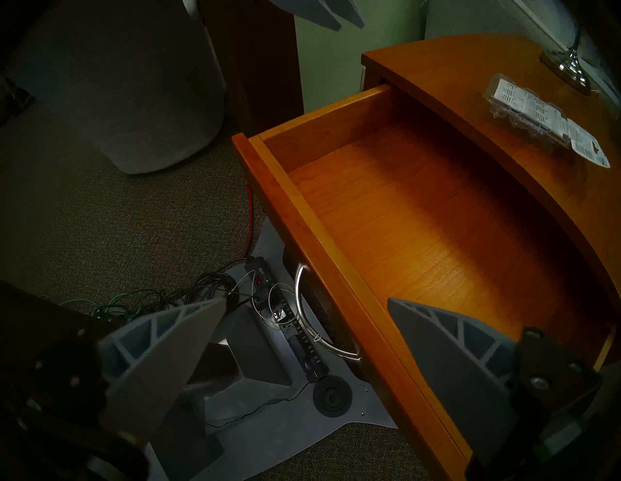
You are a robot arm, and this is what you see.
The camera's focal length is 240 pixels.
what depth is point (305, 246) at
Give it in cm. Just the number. 21.1
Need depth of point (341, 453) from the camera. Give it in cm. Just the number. 56.3
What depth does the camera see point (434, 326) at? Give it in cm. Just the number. 7.5
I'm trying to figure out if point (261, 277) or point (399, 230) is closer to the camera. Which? point (399, 230)
